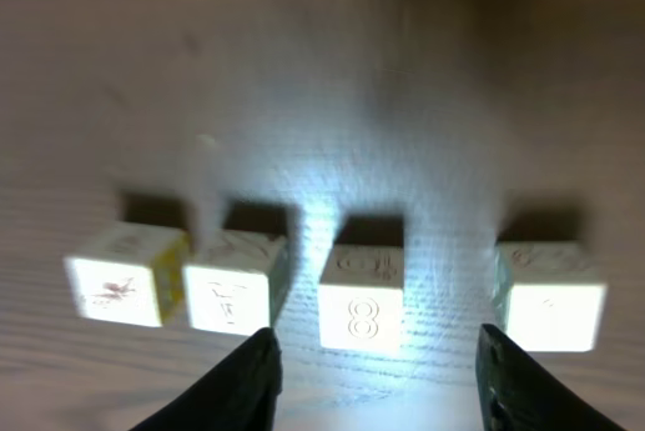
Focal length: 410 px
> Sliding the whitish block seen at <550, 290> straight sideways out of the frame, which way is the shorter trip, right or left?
right
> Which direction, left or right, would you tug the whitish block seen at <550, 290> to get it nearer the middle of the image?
left
